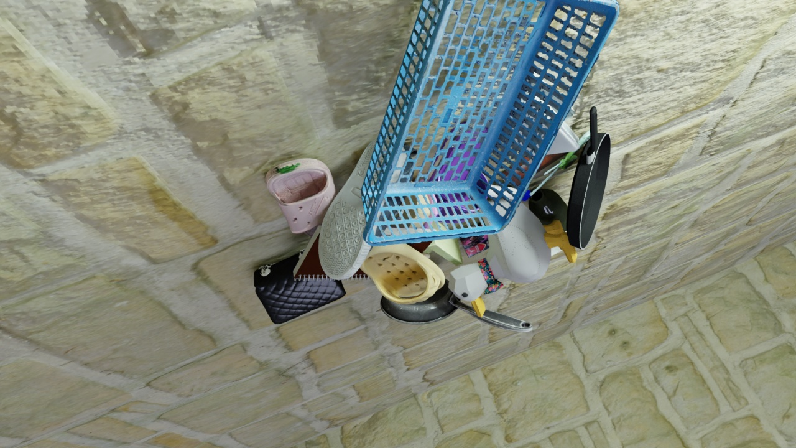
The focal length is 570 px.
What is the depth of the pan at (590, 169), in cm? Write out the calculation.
Endpoints: (596, 111), (568, 240)
Actual size ~ 24.1 cm
Size in pixels = sqrt((596 - 568)**2 + (240 - 111)**2) = 132 px
Distance from the camera = focal length * actual size / size in pixels = 570 * 24.1 / 132 = 104.1 cm
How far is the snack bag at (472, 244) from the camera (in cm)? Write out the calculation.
Endpoints: (461, 242), (488, 239)
Actual size ~ 6.5 cm
Size in pixels = sqrt((488 - 461)**2 + (242 - 239)**2) = 27 px
Distance from the camera = focal length * actual size / size in pixels = 570 * 6.5 / 27 = 137.2 cm
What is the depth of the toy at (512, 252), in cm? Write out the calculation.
Endpoints: (450, 290), (562, 225)
Actual size ~ 27.0 cm
Size in pixels = sqrt((562 - 450)**2 + (290 - 225)**2) = 129 px
Distance from the camera = focal length * actual size / size in pixels = 570 * 27.0 / 129 = 119.3 cm
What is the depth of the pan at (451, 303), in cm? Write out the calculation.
Endpoints: (383, 312), (529, 323)
Actual size ~ 33.2 cm
Size in pixels = sqrt((529 - 383)**2 + (323 - 312)**2) = 146 px
Distance from the camera = focal length * actual size / size in pixels = 570 * 33.2 / 146 = 129.6 cm
